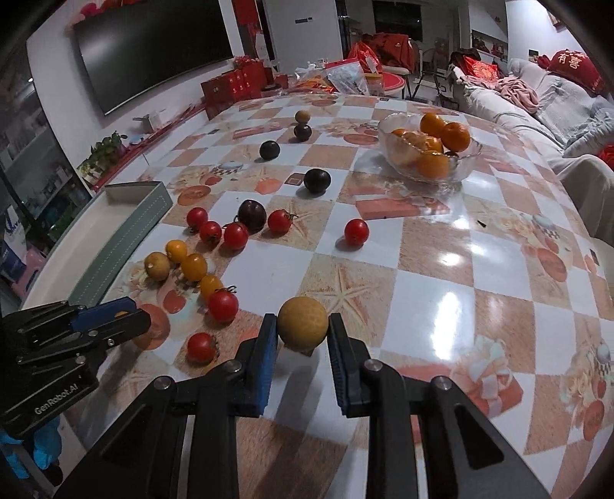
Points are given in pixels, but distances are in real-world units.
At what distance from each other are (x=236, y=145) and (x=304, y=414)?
375 millimetres

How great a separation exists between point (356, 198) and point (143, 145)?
1976mm

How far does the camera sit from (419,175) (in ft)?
0.678

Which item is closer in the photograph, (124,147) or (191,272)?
(191,272)

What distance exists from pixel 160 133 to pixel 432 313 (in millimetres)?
2154

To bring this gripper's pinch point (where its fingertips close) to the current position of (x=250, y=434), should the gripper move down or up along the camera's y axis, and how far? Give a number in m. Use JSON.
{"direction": "down", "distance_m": 0.064}

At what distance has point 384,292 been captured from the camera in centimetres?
15.4

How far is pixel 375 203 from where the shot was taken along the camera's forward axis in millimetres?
209

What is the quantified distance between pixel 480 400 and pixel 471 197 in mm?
200

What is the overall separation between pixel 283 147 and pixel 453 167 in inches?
8.86

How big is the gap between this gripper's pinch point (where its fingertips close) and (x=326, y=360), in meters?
0.026

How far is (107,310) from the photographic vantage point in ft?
0.422

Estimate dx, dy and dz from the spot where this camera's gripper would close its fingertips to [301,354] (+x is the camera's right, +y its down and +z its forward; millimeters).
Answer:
(-1, 20, 8)

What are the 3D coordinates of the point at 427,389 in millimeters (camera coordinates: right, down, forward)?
(44, 44, 64)

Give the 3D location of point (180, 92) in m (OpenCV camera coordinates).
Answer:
(-1.233, -1.735, 1.708)

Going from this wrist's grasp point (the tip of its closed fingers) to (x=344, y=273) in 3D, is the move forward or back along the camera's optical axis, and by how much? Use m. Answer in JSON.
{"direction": "forward", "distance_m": 0.039}

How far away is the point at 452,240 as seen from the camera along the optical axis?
0.170 metres

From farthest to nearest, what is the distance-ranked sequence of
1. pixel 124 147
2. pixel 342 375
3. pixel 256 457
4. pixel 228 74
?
pixel 228 74 > pixel 124 147 > pixel 256 457 > pixel 342 375

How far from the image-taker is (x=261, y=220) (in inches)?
7.97

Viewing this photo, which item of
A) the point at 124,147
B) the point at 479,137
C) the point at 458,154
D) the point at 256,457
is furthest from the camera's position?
the point at 124,147

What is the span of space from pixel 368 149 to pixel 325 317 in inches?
9.84

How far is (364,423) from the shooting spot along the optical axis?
105 mm

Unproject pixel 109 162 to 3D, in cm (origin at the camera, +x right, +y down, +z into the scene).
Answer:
(-149.9, -78.6, 126.1)

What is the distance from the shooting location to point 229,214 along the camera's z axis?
229 mm

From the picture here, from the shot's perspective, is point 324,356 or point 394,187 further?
point 394,187

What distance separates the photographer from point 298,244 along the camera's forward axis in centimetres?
19.1

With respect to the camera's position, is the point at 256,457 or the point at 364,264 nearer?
the point at 256,457
